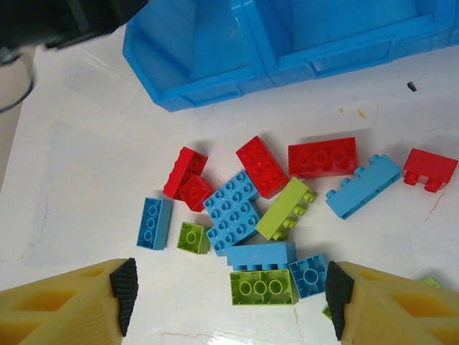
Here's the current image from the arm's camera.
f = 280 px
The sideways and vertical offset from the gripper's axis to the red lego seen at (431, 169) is 15.6 cm right and 2.4 cm down.
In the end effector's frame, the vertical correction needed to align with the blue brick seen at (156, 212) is 13.3 cm down.
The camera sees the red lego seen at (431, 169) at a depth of 21.8 cm.
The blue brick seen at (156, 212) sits 27.9 cm from the gripper's fingertips.
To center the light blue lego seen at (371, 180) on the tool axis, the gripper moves 11.9 cm right and 4.0 cm down.
